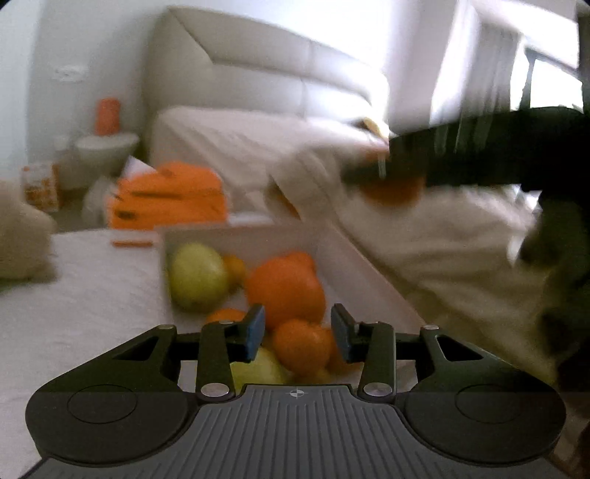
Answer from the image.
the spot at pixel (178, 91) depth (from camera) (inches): 44
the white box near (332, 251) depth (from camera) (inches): 13
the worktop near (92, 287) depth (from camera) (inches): 9
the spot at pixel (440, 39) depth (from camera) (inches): 68
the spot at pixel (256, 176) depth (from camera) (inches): 22
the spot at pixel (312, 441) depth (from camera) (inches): 2
